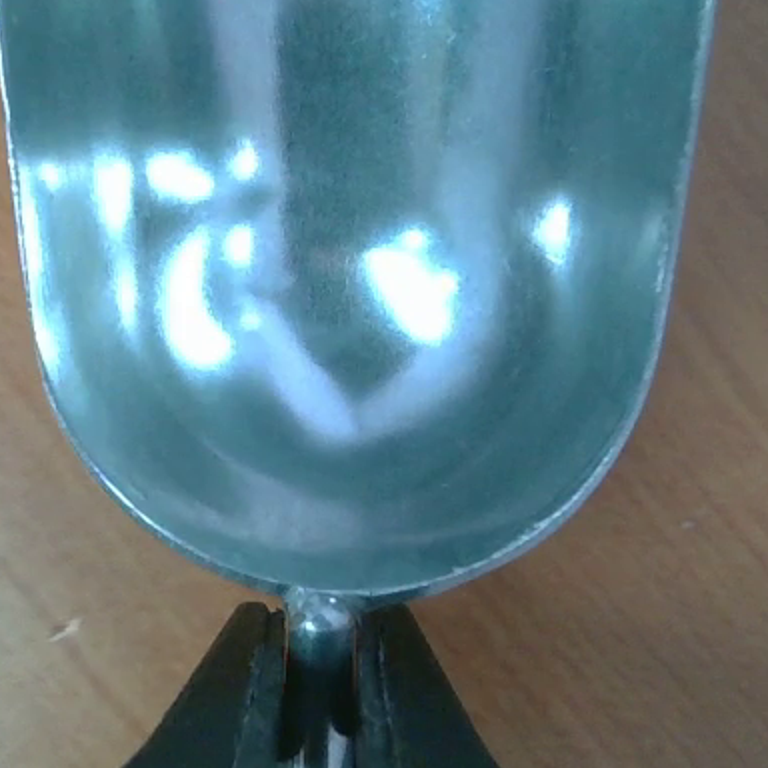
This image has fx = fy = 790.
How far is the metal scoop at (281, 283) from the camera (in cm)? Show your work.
Actual size: about 8.7 cm
Endpoints: (27, 283), (671, 283)
Size in pixels = 671 - 27 = 644 px
Distance from the camera = focal length * actual size / size in pixels = 790 * 8.7 / 644 = 10.7 cm
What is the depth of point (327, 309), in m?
0.102
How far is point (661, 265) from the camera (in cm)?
10.6
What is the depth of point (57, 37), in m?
0.108
